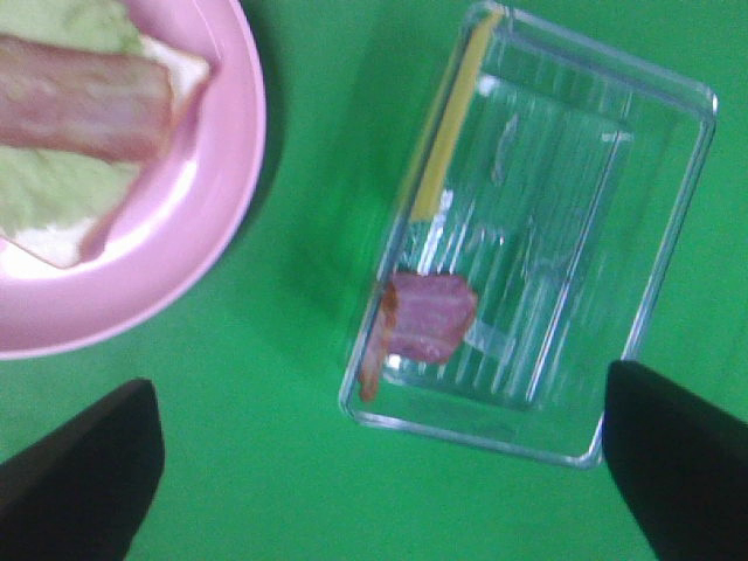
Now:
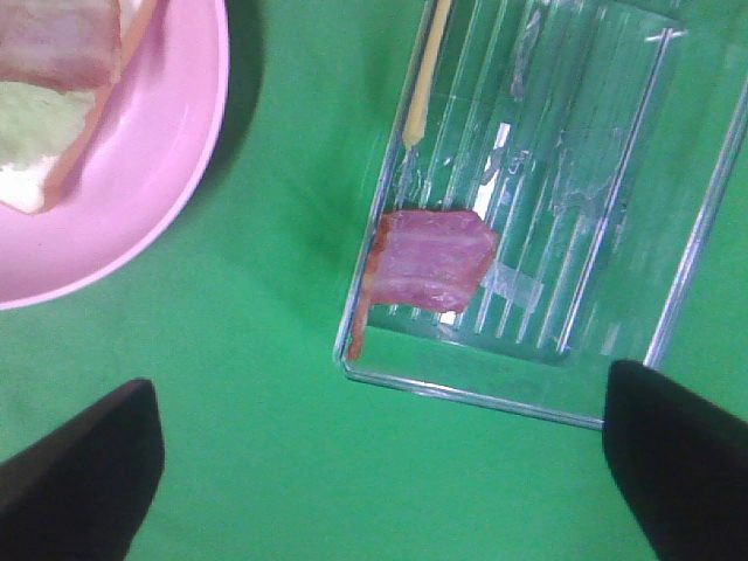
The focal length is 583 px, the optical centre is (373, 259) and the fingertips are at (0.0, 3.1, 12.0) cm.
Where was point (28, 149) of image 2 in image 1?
[71, 210]
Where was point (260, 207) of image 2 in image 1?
[270, 268]
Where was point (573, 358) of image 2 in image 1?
[539, 405]
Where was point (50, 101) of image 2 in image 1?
[98, 170]
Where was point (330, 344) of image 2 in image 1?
[328, 388]
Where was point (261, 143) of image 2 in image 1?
[276, 211]
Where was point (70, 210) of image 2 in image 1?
[100, 267]
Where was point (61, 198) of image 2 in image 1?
[91, 255]
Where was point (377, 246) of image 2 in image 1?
[385, 303]
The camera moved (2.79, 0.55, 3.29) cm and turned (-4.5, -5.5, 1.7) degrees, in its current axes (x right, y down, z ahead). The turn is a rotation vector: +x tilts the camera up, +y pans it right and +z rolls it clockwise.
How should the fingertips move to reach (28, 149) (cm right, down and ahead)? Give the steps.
Match in image 1: (71, 210)
Lens distortion: small
With the camera's turn undone = (71, 210) rotated by (4.5, 5.5, -1.7) degrees = (135, 175)
Disparity in x = 135 − 28 = 107 px
Pixels from centre = 135 − 373 = -238 px
Depth = (focal length × move right − pixels from centre × move ahead) / disparity = (583 × 2.79 − (-238) × 3.29) / 107 = (1626.57 − (-783.02)) / 107 = 2409.59 / 107 = 22.5 cm
Right of the camera ≈ -13.1 cm
Down from the camera ≈ -4.2 cm
From the fingertips = (right, down, depth) − fingertips = (-13.1, -4.2, 22.5) − (0.0, 3.1, 12.0) = (-13.1, -7.3, 10.5) cm
Would the fingertips close on that exact spot? no
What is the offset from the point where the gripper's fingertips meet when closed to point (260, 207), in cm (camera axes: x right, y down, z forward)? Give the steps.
Match in image 1: (270, 268)
Lens distortion: small
With the camera's turn undone = (270, 268) rotated by (4.5, 5.5, -1.7) degrees = (326, 225)
Disparity in x = 326 − 260 = 66 px
Pixels from centre = 326 − 373 = -47 px
Depth = (focal length × move right − pixels from centre × move ahead) / disparity = (583 × 2.79 − (-47) × 3.29) / 66 = (1626.57 − (-154.63)) / 66 = 1781.2 / 66 = 27.0 cm
Right of the camera = (x − centre x) × depth / focal length = (260 − 373) × 27.0 / 583 = -5.2 cm
Down from the camera = (y − centre y) × depth / focal length = (207 − 259) × 27.0 / 583 = -2.4 cm
From the fingertips = (right, down, depth) − fingertips = (-5.2, -2.4, 27.0) − (0.0, 3.1, 12.0) = (-5.2, -5.5, 15.0) cm
Would the fingertips close on that exact spot? no
